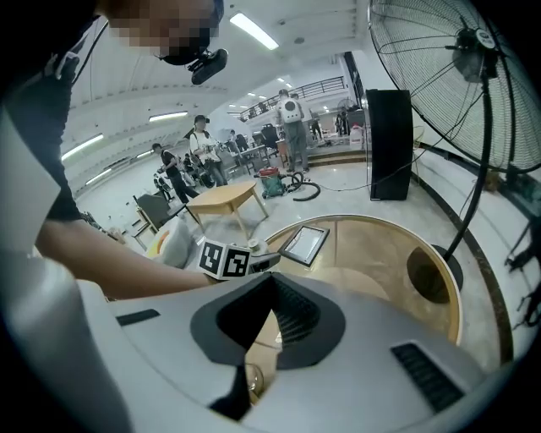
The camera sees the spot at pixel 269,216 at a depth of 1.55 metres.
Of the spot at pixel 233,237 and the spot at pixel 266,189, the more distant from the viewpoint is the spot at pixel 266,189.
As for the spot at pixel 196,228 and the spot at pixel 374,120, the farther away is the spot at pixel 196,228.
